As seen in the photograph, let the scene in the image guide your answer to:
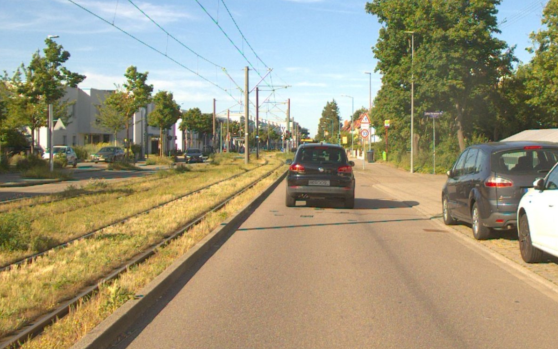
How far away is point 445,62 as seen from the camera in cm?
4484

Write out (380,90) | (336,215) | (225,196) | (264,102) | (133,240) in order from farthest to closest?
(264,102) > (380,90) > (225,196) > (336,215) > (133,240)

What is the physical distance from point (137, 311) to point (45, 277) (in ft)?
8.70

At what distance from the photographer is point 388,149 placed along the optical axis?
6795cm

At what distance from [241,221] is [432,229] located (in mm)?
3960

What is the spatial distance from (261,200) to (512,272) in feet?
42.2

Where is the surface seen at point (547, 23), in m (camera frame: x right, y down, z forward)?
(18.15, -9.72, 49.61)

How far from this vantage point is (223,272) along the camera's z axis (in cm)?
928

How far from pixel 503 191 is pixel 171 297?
6486 millimetres

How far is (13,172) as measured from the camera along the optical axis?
44008 mm

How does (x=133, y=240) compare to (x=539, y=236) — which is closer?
(x=539, y=236)

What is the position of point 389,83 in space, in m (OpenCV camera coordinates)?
(7.65, -6.01, 51.62)

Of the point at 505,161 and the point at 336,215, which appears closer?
the point at 505,161

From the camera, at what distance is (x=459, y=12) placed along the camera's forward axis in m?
46.5

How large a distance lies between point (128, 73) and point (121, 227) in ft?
141

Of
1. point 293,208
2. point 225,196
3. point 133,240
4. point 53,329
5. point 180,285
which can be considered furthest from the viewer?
point 225,196

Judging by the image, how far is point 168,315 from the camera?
7038 mm

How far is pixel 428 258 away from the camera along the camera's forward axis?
10.8 m

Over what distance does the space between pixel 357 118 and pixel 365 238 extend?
130ft

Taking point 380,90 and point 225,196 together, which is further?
point 380,90

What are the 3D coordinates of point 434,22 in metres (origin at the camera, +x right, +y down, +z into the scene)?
(9.49, -8.82, 45.16)

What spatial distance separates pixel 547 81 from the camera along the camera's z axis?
148 ft

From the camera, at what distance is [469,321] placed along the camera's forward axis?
22.5 feet
